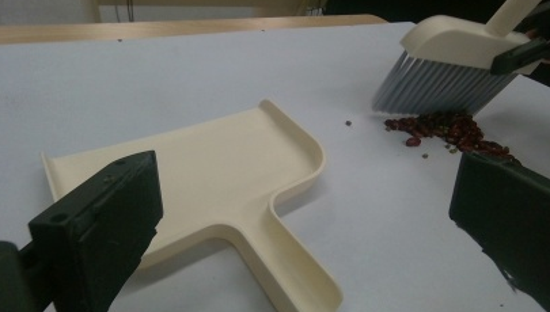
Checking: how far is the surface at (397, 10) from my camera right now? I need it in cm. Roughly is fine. Somewhere near 117 centimetres.
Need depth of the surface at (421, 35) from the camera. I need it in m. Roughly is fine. It's 0.24 metres away.
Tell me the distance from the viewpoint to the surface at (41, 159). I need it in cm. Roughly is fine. Depth: 19 centimetres.
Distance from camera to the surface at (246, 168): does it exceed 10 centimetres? Yes
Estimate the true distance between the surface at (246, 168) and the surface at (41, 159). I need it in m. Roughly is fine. Just about 0.14 metres.
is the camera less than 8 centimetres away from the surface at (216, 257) No
